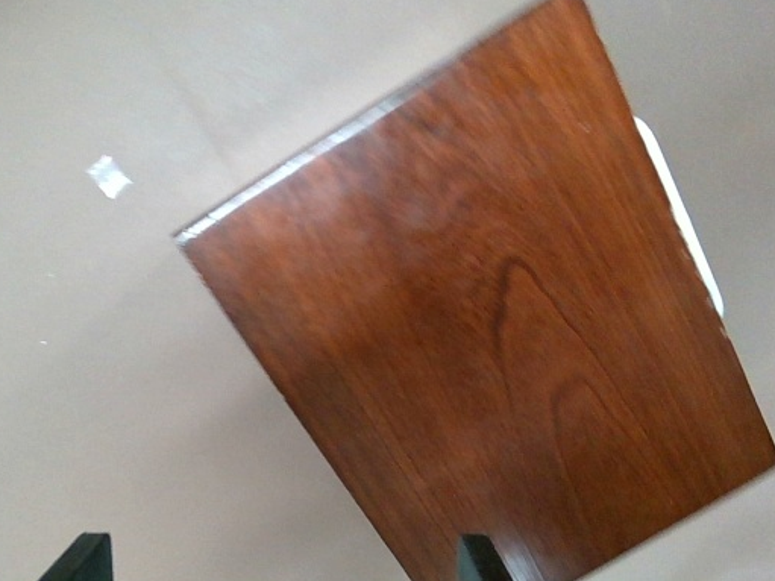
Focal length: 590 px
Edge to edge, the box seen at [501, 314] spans 9.9 inches.
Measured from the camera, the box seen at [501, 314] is 13.8 inches away.
